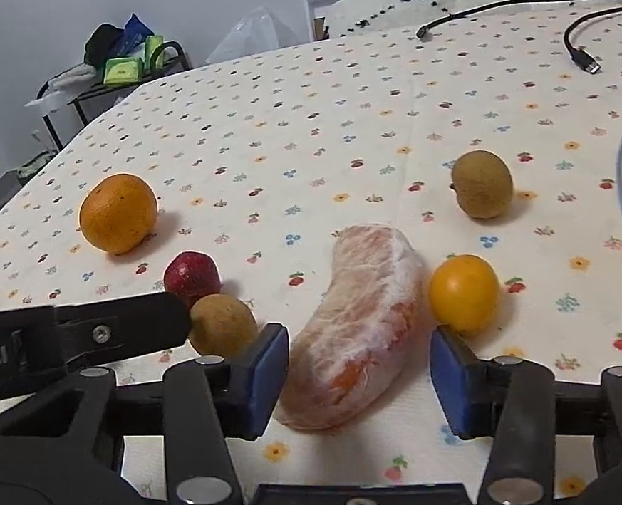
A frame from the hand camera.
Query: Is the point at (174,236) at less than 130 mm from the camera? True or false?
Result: false
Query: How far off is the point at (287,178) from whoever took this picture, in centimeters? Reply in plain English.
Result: The distance between the lens and the point at (287,178) is 28.7 cm.
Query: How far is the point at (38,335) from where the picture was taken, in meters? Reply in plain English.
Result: The point at (38,335) has a depth from the camera of 0.108 m.
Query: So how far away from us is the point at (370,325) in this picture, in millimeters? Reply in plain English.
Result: The range from the camera to the point at (370,325) is 161 mm.
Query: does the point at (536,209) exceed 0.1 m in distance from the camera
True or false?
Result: true
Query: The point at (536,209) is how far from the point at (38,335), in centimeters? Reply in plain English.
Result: Going straight from the point at (38,335) to the point at (536,209) covers 18.9 cm.
